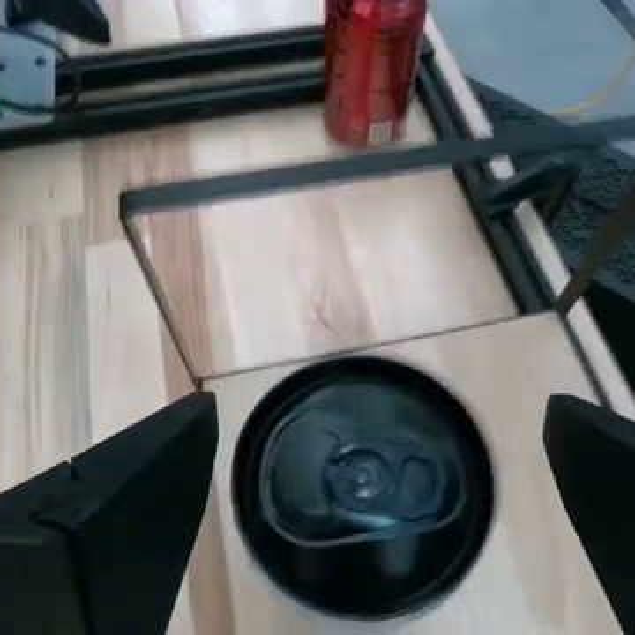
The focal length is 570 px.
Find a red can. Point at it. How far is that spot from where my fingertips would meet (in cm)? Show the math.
Where the fingertips would meet: pixel (386, 417), depth: about 10.9 cm
Red can: pixel (373, 27), depth: about 34.9 cm
Forward = object depth - fingertip depth = 34.9 - 10.9 = 24.0 cm
Right of the fingertips: about 1.5 cm
Down from the fingertips: about -19.8 cm
Straight-line distance = sqrt(forward^2 + right^2 + down^2) = sqrt(24.0^2 + 1.5^2 + (-19.8)^2) = 31.1 cm
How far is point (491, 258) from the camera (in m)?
0.39
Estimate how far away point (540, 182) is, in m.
0.39
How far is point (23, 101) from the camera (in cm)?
42.2
